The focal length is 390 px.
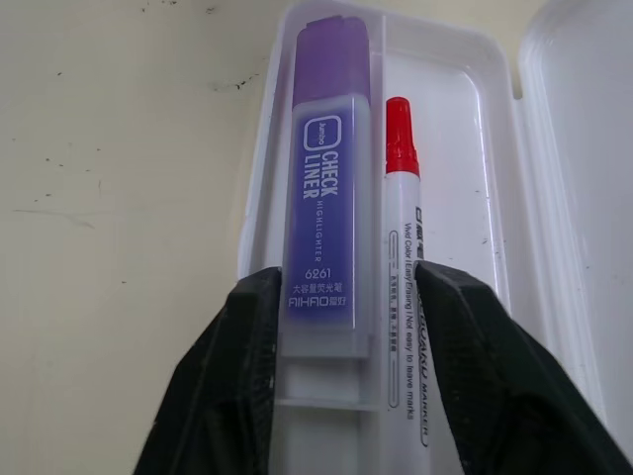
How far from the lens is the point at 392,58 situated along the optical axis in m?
0.155

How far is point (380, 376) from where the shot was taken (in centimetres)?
9.9

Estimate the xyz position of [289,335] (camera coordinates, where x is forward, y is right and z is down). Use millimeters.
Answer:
(99, -5, 26)

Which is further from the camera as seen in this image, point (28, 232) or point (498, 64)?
point (498, 64)

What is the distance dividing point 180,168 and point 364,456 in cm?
10.4

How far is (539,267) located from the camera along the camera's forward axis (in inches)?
4.79

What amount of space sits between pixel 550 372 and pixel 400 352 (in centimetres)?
4.2

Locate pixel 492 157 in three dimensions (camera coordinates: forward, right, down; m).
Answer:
(0.148, 0.070, -0.030)

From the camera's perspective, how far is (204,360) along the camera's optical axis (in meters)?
0.065

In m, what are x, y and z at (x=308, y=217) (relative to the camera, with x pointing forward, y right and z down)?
(0.106, 0.000, -0.005)

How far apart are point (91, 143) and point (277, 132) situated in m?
0.062

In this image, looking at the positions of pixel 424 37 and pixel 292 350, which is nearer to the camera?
pixel 292 350

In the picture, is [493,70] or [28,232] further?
[493,70]

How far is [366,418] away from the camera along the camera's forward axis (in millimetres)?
101

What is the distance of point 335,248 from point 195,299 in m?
0.046

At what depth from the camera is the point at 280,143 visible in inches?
5.34

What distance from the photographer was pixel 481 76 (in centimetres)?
15.9

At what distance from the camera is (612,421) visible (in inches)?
4.00

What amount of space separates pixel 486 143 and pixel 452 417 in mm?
111

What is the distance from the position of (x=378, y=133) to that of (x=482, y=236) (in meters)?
0.052

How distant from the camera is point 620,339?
4.05 inches
